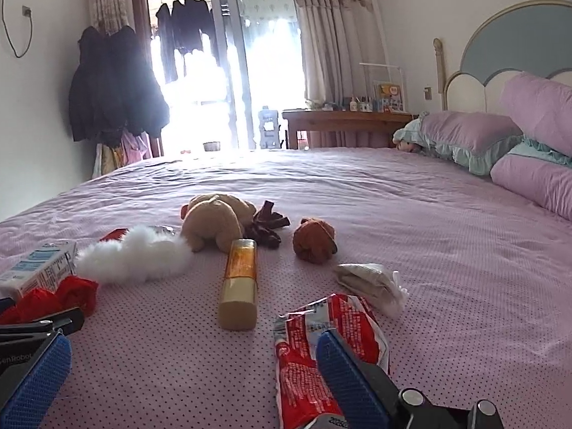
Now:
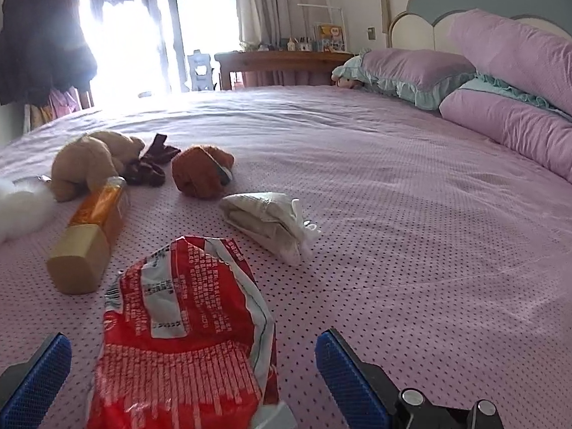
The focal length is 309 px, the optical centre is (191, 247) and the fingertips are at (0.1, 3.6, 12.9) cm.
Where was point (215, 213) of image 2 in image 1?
[329, 276]
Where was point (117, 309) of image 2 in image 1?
[286, 341]
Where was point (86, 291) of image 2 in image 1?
[246, 328]
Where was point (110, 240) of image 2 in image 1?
[256, 291]
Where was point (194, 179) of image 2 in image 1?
[313, 248]
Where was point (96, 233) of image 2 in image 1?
[253, 285]
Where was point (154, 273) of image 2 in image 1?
[315, 317]
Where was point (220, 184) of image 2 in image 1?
[331, 253]
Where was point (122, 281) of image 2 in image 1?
[288, 322]
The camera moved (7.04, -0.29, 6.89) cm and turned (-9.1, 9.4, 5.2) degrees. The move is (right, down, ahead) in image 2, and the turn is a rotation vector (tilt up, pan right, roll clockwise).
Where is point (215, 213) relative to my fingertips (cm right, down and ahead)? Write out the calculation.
Same point in image 1: (329, 276)
Lens distortion: too large to triangulate
Depth by eye ≈ 24.1 cm
Right of the camera = (x − centre x) × depth / focal length = (215 − 191) × 24.1 / 309 = 1.9 cm
Down from the camera = (y − centre y) × depth / focal length = (213 − 247) × 24.1 / 309 = -2.7 cm
From the fingertips = (right, down, depth) − fingertips = (1.9, -2.7, 24.1) − (0.1, 3.6, 12.9) = (1.8, -6.3, 11.2) cm
Between the fingers? no
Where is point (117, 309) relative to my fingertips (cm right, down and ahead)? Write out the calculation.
Same point in image 1: (286, 341)
Lens distortion: too large to triangulate
Depth by eye ≈ 14.3 cm
Right of the camera ≈ -3.6 cm
Down from the camera ≈ 3.0 cm
From the fingertips = (right, down, depth) − fingertips = (-3.6, 3.0, 14.3) − (0.1, 3.6, 12.9) = (-3.7, -0.6, 1.4) cm
Between the fingers? no
